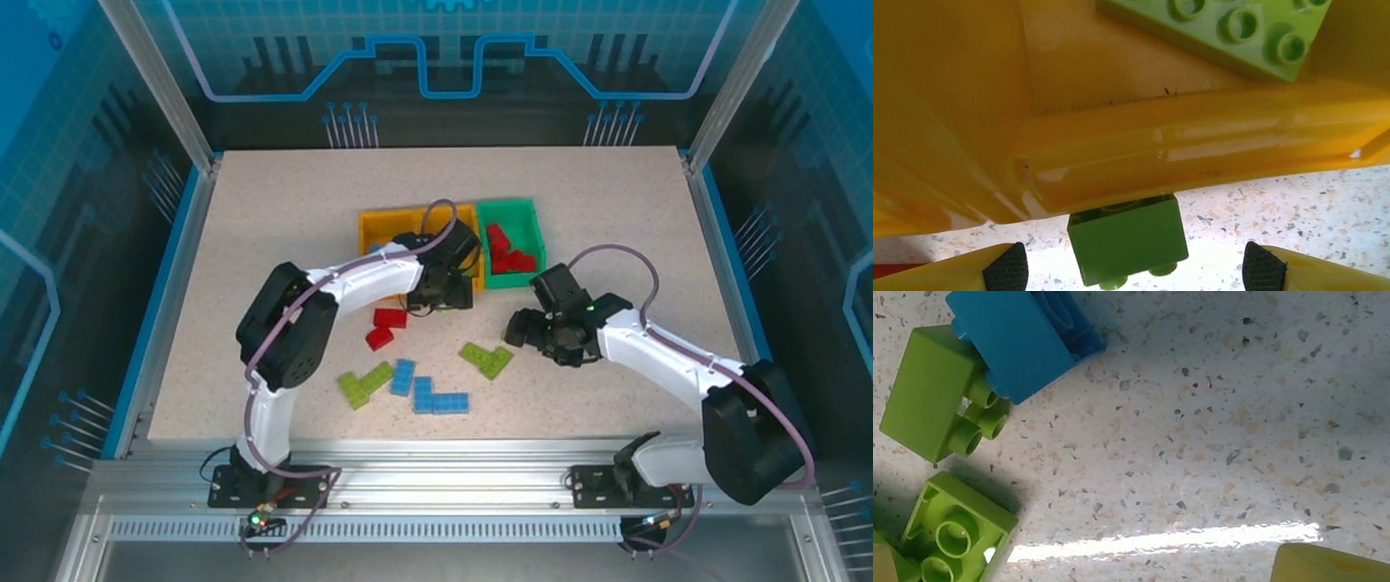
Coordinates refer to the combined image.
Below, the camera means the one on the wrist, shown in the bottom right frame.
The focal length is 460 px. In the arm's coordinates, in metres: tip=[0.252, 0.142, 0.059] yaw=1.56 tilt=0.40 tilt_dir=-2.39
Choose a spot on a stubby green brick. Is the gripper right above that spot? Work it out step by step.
Stubby green brick: at (941, 395)
Spot straight below the gripper: (1128, 483)
Error right in the picture ~ -0.042 m
Error up in the picture ~ 0.032 m
Picture right, in the arm's axes = (cos(yaw), sin(yaw)) = (cos(1.56), sin(1.56)) = (0.011, 1.000)
Picture up, in the arm's axes = (-sin(yaw), cos(yaw)) = (-1.000, 0.011)
Move = error right * picture right + error up * picture up = -0.042 * (0.011, 1.000) + 0.032 * (-1.000, 0.011) = (-0.032, -0.042) m
Goal = tip + move = (0.252, 0.142) + (-0.032, -0.042) = (0.220, 0.100) m
Distance to move = sqrt((-0.032)**2 + (-0.042)**2) = 0.053 m
Lined up (within 0.02 m)? 0.053 >= 0.02, so no
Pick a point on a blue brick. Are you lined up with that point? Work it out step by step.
Blue brick: at (1026, 324)
Spot straight below the gripper: (1128, 483)
Error right in the picture ~ -0.018 m
Error up in the picture ~ 0.050 m
Picture right, in the arm's axes = (cos(yaw), sin(yaw)) = (cos(1.56), sin(1.56)) = (0.011, 1.000)
Picture up, in the arm's axes = (-sin(yaw), cos(yaw)) = (-1.000, 0.011)
Move = error right * picture right + error up * picture up = -0.018 * (0.011, 1.000) + 0.050 * (-1.000, 0.011) = (-0.050, -0.017) m
Goal = tip + move = (0.252, 0.142) + (-0.050, -0.017) = (0.202, 0.125) m
Distance to move = sqrt((-0.050)**2 + (-0.017)**2) = 0.053 m
Lined up (within 0.02 m)? 0.053 >= 0.02, so no
